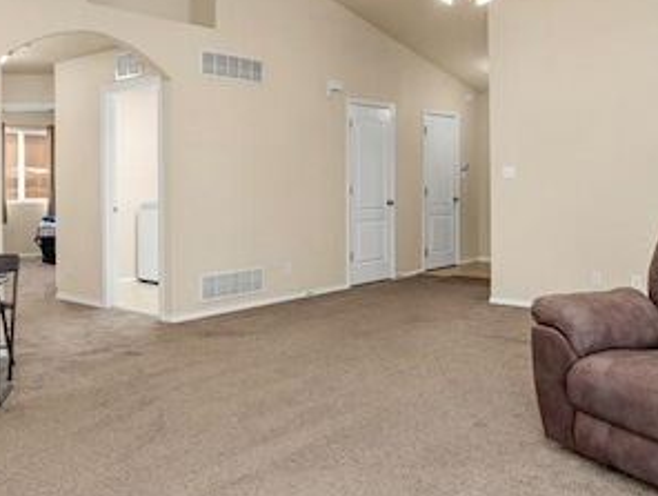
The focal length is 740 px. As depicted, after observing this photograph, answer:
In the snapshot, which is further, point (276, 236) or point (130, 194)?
point (130, 194)

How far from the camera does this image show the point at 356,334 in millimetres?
5741

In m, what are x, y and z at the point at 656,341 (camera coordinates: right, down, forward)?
(1.46, 0.41, 3.42)

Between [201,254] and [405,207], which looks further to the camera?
[405,207]

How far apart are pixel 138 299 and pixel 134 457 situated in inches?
165

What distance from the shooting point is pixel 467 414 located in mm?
3891

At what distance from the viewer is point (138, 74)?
6611 mm

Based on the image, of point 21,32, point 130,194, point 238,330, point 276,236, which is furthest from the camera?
point 130,194

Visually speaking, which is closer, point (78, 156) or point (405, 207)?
point (78, 156)

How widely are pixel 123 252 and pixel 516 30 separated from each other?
16.0ft

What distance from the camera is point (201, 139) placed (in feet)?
20.5

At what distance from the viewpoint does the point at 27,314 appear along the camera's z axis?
6.60 metres

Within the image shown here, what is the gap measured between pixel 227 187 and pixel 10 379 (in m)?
2.67

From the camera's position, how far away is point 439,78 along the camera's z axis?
926cm

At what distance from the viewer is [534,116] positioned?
6.68 m

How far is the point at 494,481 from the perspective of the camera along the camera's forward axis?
10.0ft

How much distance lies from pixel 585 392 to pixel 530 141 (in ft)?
13.2

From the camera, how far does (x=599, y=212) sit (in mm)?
6353

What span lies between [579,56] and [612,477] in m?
4.29

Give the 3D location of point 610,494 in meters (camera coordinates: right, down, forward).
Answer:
(1.06, 0.93, 2.93)

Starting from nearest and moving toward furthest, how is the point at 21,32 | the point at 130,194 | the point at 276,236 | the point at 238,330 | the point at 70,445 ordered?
the point at 70,445 < the point at 21,32 < the point at 238,330 < the point at 276,236 < the point at 130,194

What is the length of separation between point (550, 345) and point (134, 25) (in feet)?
13.2

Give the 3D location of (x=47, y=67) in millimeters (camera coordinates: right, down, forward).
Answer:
(-4101, -2631, 10353)
